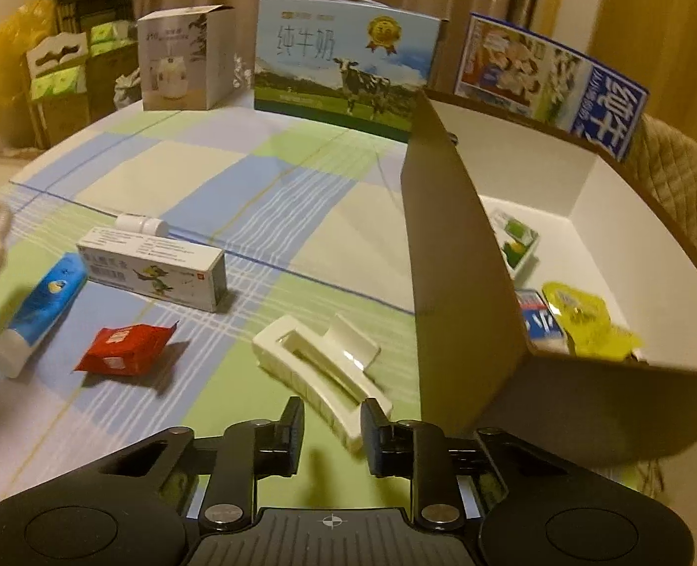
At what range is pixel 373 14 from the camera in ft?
1.322

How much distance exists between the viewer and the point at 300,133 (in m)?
0.493

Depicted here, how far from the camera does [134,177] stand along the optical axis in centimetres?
37.0

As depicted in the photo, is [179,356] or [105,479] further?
[179,356]

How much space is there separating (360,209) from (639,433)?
0.305 meters

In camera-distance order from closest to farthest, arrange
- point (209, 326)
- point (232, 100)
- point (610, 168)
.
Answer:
point (209, 326) < point (610, 168) < point (232, 100)

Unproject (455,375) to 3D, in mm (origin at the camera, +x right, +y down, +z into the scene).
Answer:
(50, 42, 163)

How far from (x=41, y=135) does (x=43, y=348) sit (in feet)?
4.433

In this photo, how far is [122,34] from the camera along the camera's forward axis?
0.992 meters

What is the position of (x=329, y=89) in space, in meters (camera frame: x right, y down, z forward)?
(-0.025, -0.288, 0.497)

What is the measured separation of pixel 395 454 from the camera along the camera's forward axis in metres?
0.090

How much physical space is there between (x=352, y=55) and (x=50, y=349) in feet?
1.629

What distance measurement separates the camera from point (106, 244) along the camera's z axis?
0.230 m

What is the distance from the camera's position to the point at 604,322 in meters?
0.260

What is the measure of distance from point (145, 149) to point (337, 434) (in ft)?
1.460

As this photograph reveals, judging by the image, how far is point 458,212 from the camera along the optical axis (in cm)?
19.2

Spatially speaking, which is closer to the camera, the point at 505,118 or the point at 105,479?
the point at 105,479

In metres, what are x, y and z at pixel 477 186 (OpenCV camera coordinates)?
(0.155, -0.117, 0.417)

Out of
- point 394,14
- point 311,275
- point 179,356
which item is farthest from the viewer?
point 394,14

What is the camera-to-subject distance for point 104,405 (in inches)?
7.02

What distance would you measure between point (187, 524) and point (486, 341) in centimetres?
12.0

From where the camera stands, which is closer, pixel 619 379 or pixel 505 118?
pixel 619 379

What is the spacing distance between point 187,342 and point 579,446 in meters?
0.242
